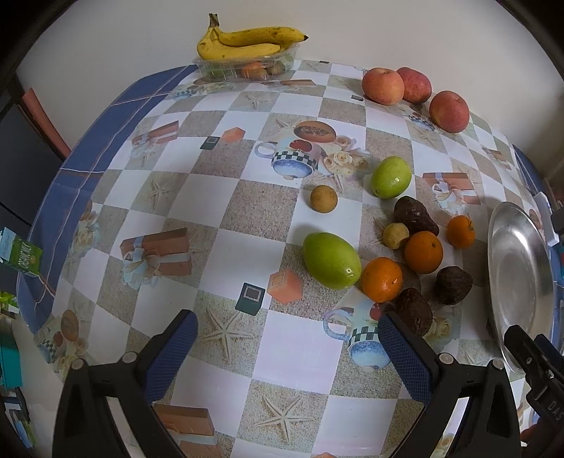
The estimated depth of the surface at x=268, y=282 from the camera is 18.2 cm.
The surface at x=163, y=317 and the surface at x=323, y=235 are 16.2 cm apart.
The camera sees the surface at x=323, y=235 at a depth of 16.6 cm.
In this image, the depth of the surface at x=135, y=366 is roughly 5.7 cm.
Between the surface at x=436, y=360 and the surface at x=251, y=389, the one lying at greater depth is the surface at x=251, y=389.
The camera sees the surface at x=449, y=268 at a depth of 15.6 cm.
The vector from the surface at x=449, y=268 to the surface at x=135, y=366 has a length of 22.9 cm.
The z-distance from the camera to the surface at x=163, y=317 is 17.2 cm.
